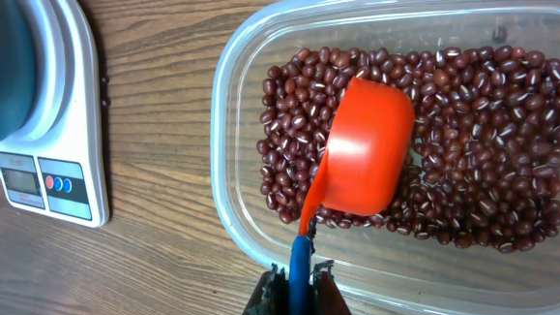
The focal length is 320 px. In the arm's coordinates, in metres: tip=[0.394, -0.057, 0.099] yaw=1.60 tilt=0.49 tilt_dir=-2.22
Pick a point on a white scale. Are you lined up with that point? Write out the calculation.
White scale: pixel (52, 175)
Going straight down, the gripper lands at: (364, 221)
Gap right in the picture ~ -0.299 m
Gap up in the picture ~ 0.005 m
Picture right, in the arm's axes = (cos(yaw), sin(yaw)) = (cos(1.60), sin(1.60)) = (-0.029, 1.000)
Picture up, in the arm's axes = (-sin(yaw), cos(yaw)) = (-1.000, -0.029)
Move = gap right * picture right + gap up * picture up = -0.299 * (-0.029, 1.000) + 0.005 * (-1.000, -0.029) = (0.004, -0.299) m
Goal = tip + move = (0.394, -0.057) + (0.004, -0.299) = (0.398, -0.356) m
Distance to move = sqrt(0.004**2 + (-0.299)**2) = 0.299 m
Lined up (within 0.02 m)? 0.299 >= 0.02, so no
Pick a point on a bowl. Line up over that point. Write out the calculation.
Bowl: pixel (543, 290)
Going straight down, the gripper lands at: (364, 221)
Gap right in the picture ~ 0.089 m
Gap up in the picture ~ -0.034 m
Picture right, in the arm's axes = (cos(yaw), sin(yaw)) = (cos(1.60), sin(1.60)) = (-0.029, 1.000)
Picture up, in the arm's axes = (-sin(yaw), cos(yaw)) = (-1.000, -0.029)
Move = gap right * picture right + gap up * picture up = 0.089 * (-0.029, 1.000) + (-0.034) * (-1.000, -0.029) = (0.031, 0.090) m
Goal = tip + move = (0.394, -0.057) + (0.031, 0.090) = (0.425, 0.033) m
Distance to move = sqrt(0.031**2 + 0.090**2) = 0.095 m
Lined up to begin with (within 0.02 m)? 0.095 >= 0.02, so no
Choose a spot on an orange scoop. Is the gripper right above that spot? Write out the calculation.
Orange scoop: pixel (355, 180)
Going straight down, the gripper lands at: (364, 221)
Gap right in the picture ~ 0.003 m
Gap up in the picture ~ 0.027 m
Picture right, in the arm's axes = (cos(yaw), sin(yaw)) = (cos(1.60), sin(1.60)) = (-0.029, 1.000)
Picture up, in the arm's axes = (-sin(yaw), cos(yaw)) = (-1.000, -0.029)
Move = gap right * picture right + gap up * picture up = 0.003 * (-0.029, 1.000) + 0.027 * (-1.000, -0.029) = (-0.027, 0.002) m
Goal = tip + move = (0.394, -0.057) + (-0.027, 0.002) = (0.367, -0.055) m
Distance to move = sqrt((-0.027)**2 + 0.002**2) = 0.027 m
Lined up (within 0.02 m)? 0.027 >= 0.02, so no
